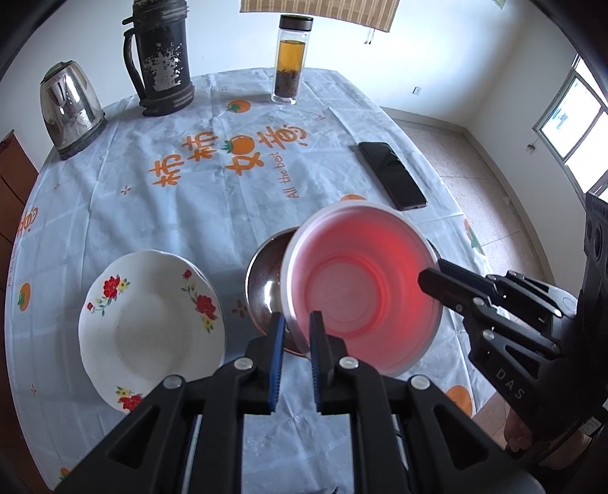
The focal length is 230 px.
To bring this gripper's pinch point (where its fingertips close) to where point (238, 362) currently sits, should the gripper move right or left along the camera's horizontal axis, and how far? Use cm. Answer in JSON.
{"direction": "left", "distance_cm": 2.3}

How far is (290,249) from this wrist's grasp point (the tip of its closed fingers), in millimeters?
41

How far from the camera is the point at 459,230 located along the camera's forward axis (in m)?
0.35

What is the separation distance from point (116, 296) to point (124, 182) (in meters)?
0.21

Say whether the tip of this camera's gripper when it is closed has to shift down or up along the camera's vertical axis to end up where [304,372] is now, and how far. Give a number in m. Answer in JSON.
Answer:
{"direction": "down", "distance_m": 0.087}

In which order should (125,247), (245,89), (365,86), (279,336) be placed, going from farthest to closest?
(365,86) → (245,89) → (125,247) → (279,336)

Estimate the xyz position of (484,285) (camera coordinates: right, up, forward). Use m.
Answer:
(0.126, -0.018, 0.119)

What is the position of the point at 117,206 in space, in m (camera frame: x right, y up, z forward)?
(-0.284, 0.085, 0.278)

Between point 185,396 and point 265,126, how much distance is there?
0.45 meters

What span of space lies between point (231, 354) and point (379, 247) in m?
0.18

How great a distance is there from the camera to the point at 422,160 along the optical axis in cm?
42.3

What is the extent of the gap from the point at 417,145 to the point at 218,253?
2.38m

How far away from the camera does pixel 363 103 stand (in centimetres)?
49.6

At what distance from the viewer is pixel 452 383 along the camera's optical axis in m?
0.24

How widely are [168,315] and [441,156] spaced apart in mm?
2634

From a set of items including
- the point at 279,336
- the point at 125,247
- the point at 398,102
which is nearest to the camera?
the point at 279,336

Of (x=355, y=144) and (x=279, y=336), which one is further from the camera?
(x=355, y=144)

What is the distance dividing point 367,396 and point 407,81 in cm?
260.3

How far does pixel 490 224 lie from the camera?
1.64m

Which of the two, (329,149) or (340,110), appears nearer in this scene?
(329,149)

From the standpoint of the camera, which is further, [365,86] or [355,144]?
[365,86]

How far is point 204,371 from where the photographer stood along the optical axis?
0.618 feet

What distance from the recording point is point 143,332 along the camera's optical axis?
205 mm

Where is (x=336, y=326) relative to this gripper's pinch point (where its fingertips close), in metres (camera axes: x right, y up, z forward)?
(0.031, -0.018, 0.044)

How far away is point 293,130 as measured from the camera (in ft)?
1.29

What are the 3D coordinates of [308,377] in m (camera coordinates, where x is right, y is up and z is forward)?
(0.012, -0.127, 0.229)

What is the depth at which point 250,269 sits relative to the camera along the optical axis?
0.686 feet
